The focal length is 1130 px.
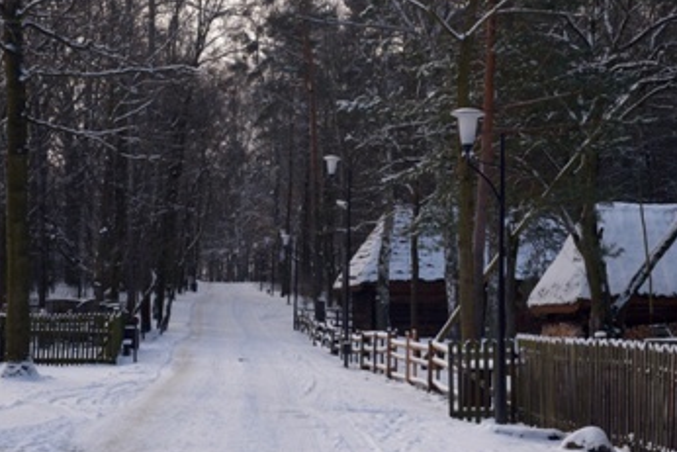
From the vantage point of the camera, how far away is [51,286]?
63530 mm

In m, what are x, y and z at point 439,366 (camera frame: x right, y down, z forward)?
(2.08, 2.90, 23.31)

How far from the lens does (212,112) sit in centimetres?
5232

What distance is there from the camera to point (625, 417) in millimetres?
14224

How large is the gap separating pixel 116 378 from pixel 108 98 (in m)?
14.8

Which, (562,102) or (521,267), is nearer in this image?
(562,102)

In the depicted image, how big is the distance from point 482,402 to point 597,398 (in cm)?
395

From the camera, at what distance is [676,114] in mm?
32996

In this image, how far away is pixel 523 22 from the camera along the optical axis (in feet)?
79.1

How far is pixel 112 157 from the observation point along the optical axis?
4101 centimetres

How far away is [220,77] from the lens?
52.2 metres

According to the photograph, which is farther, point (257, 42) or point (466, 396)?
point (257, 42)

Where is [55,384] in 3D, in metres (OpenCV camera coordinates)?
(-5.85, 3.29, 23.89)

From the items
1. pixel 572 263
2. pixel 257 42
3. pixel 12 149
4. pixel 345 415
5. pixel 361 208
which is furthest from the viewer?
pixel 361 208

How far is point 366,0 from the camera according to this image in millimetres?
27292

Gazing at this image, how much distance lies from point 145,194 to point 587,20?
22178mm

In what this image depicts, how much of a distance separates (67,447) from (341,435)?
12.2ft

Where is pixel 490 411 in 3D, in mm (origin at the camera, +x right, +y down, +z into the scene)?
(2565, 3142, 19116)

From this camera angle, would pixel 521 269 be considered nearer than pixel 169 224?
Yes

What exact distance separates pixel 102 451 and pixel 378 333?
17.8 metres

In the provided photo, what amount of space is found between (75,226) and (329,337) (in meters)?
22.5

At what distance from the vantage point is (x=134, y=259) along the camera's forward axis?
145ft

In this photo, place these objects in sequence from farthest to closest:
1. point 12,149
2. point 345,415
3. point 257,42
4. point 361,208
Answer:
point 361,208, point 257,42, point 12,149, point 345,415
